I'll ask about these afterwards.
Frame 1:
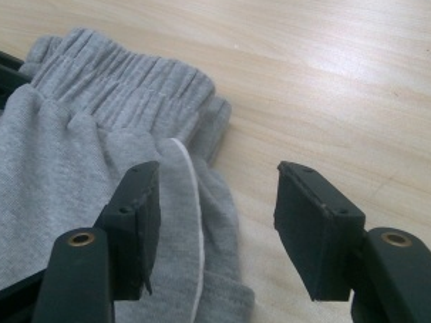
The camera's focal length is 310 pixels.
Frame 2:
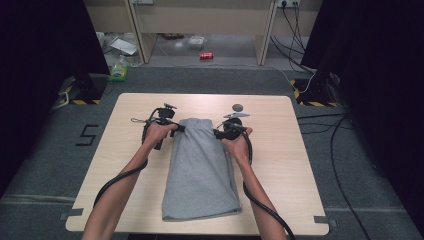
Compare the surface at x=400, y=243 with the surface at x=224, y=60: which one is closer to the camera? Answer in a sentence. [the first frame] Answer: I'd say the surface at x=400, y=243.
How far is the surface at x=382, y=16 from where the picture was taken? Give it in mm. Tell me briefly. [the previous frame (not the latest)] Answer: Approximately 226 millimeters.
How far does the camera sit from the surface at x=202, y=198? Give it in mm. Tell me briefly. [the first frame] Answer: Roughly 142 millimeters from the viewpoint.
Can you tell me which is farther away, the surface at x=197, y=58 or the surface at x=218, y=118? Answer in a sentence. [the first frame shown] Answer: The surface at x=197, y=58 is the farther one.
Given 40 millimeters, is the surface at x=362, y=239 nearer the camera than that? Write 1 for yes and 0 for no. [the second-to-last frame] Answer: 0
